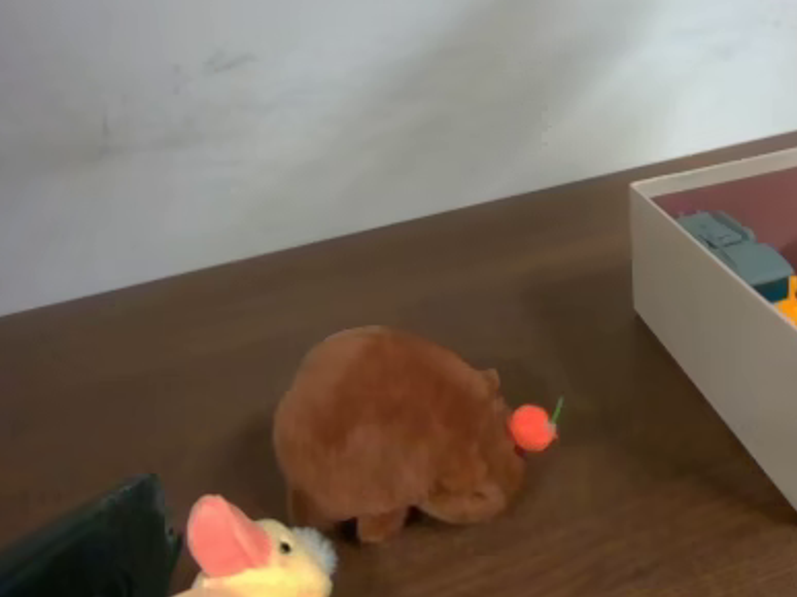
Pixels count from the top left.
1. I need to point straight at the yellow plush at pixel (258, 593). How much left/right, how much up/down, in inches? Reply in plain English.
Lining the jaws up with the yellow plush at pixel (258, 593) requires a translation of 3.4 inches left and 5.5 inches down.
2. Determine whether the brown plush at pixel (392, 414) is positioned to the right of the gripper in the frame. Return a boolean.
false
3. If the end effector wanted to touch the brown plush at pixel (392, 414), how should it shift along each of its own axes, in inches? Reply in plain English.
The hand-frame displacement from the fingertips to the brown plush at pixel (392, 414) is 1.7 inches left, 4.2 inches down and 6.2 inches forward.
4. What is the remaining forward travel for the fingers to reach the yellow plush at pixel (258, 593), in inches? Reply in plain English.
The axial distance from the jaws to the yellow plush at pixel (258, 593) is 3.7 inches.
